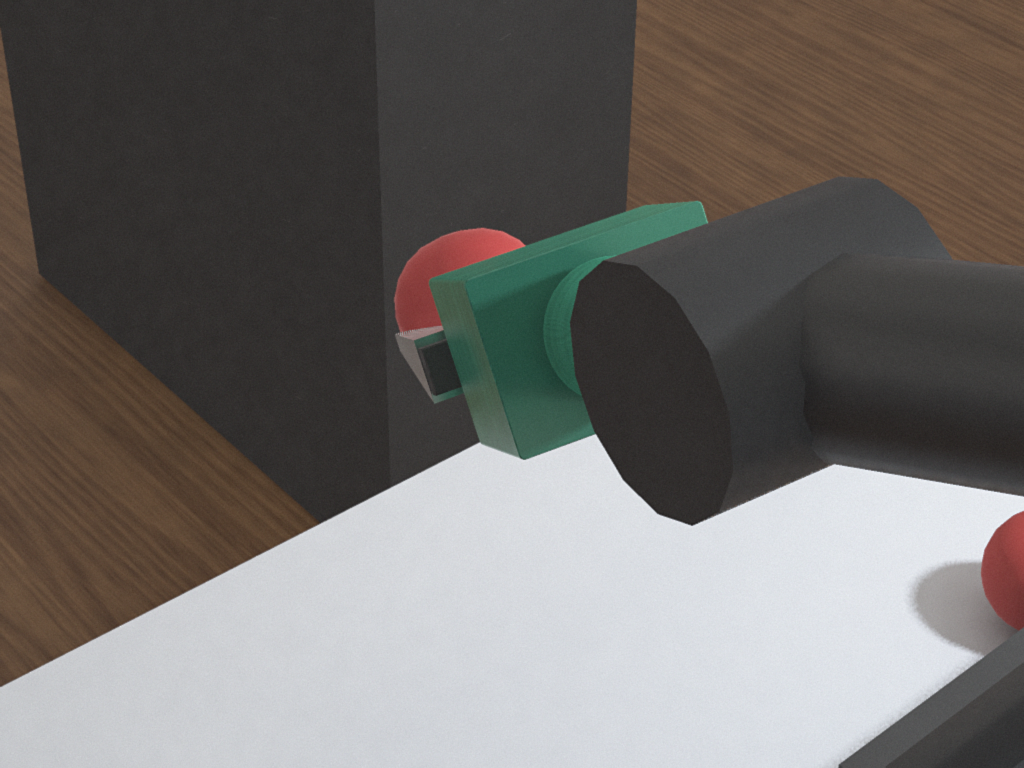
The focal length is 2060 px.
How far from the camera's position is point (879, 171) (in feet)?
9.140

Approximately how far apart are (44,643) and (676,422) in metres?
1.676

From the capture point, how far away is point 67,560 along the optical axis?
7.073ft

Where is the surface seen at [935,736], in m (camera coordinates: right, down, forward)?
(0.168, 0.140, 0.816)

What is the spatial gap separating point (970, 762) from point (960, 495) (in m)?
0.214

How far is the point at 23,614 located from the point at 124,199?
1.570ft

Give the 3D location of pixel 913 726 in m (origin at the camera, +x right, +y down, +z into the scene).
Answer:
(0.158, 0.135, 0.813)

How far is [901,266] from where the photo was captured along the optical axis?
1.535 feet

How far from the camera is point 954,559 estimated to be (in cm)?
100.2

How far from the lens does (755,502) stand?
1.034 meters

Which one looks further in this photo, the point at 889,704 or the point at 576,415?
the point at 889,704

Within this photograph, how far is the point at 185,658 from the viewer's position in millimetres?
943

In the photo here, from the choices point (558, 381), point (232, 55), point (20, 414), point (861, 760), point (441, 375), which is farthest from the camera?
point (20, 414)

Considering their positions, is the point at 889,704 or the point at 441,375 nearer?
the point at 441,375

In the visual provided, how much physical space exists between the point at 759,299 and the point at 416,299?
1.043 feet

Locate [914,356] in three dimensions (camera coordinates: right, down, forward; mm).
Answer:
(88, -6, 450)

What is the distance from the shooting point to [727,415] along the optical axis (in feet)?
1.508

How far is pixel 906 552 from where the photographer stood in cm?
100.5

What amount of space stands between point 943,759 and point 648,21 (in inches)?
94.21

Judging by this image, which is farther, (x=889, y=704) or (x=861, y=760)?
(x=889, y=704)

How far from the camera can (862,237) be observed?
0.485 meters

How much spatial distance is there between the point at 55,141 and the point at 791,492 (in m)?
1.516

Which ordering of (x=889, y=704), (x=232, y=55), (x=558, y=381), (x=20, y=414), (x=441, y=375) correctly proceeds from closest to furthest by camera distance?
(x=558, y=381), (x=441, y=375), (x=889, y=704), (x=232, y=55), (x=20, y=414)
